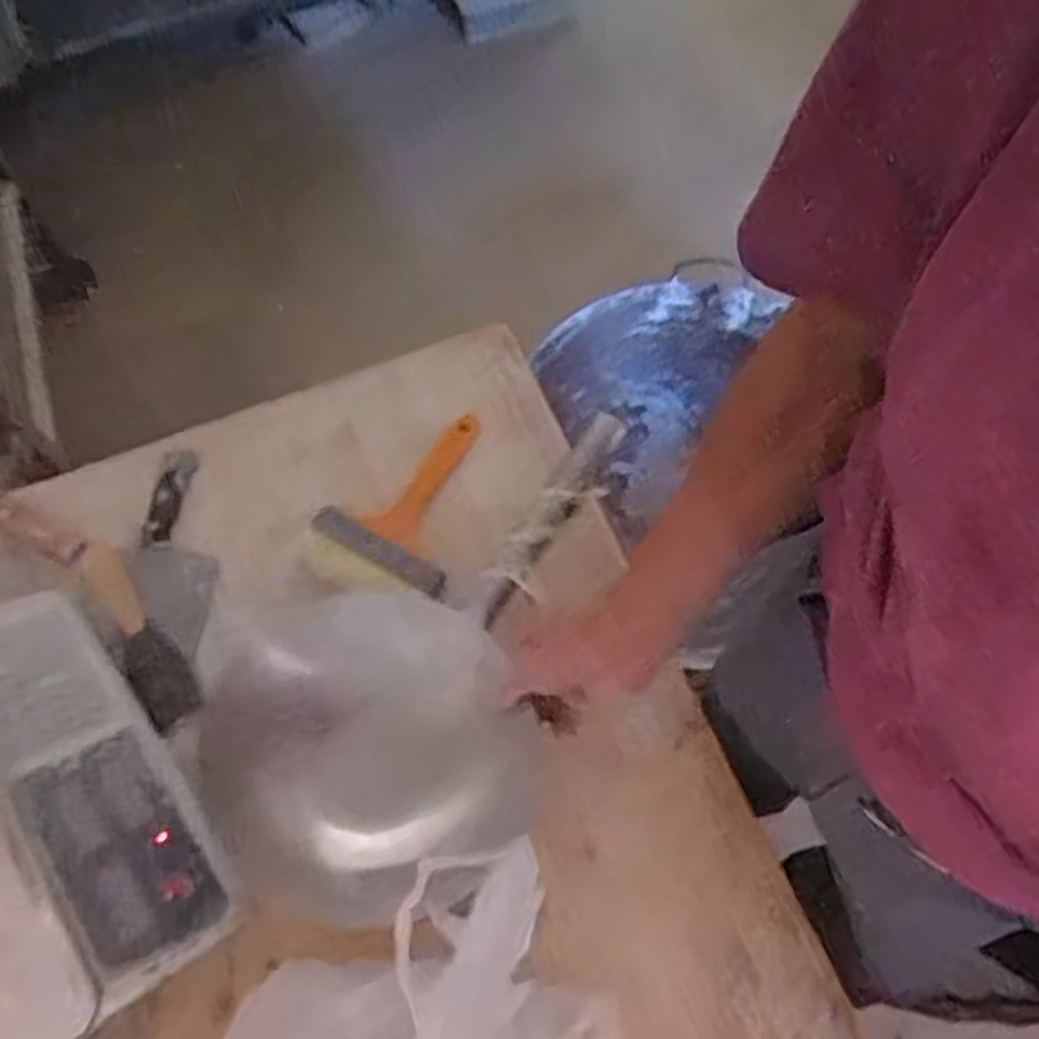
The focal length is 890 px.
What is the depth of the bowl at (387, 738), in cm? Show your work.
Opposite edges: (196, 759), (536, 759)
True span parallel to the image plane ≈ 25.6 cm
Span in pixels = 536 - 196 = 340 px
Depth = focal length · true span / span in pixels = 890 · 25.6 / 340 = 67.0 cm
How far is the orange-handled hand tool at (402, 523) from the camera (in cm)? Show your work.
Opposite edges: (442, 432), (441, 599)
True span parallel to the image plane ≈ 15.6 cm
Span in pixels = √((442 - 441)² + (599 - 432)²) = 167 px
Depth = focal length · true span / span in pixels = 890 · 15.6 / 167 = 83.1 cm
